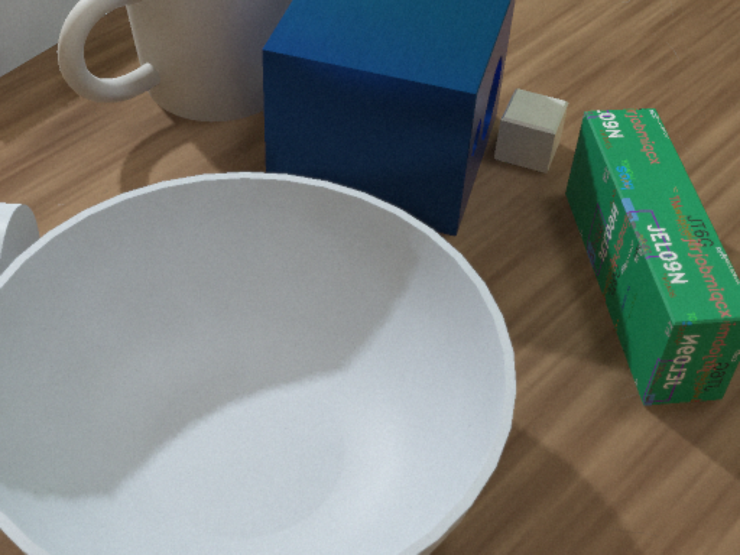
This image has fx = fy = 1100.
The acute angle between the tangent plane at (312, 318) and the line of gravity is 55°.
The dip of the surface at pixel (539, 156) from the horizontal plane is 90°.
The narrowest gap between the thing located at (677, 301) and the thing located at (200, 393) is 2 inches.
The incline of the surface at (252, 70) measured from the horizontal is 85°.
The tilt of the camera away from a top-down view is 44°.
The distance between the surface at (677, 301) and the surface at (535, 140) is 5 inches.
